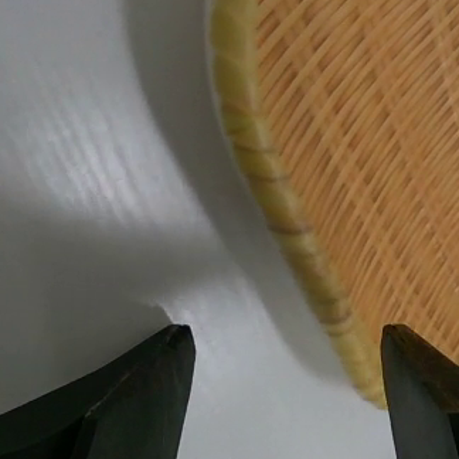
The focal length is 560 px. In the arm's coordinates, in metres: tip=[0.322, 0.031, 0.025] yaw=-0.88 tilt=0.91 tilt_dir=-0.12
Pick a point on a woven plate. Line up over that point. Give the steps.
Woven plate: at (421, 77)
Where the gripper would land: (242, 315)
Gap right in the image ≈ 0.063 m
Gap up in the image ≈ 0.066 m
Image right, in the arm's axes = (cos(yaw), sin(yaw)) = (cos(-0.88), sin(-0.88)) = (0.637, -0.771)
Image up, in the arm's axes = (-sin(yaw), cos(yaw)) = (0.771, 0.637)
Move = gap right × image right + gap up × image up = 0.063 × (0.637, -0.771) + 0.066 × (0.771, 0.637) = (0.091, -0.007) m
Target = tip + move = (0.322, 0.031) + (0.091, -0.007) = (0.413, 0.024) m
Distance to move = √(0.091² + (-0.007)²) = 0.091 m
Lined up before the move (within 0.02 m)? 0.091 ≥ 0.02, so no
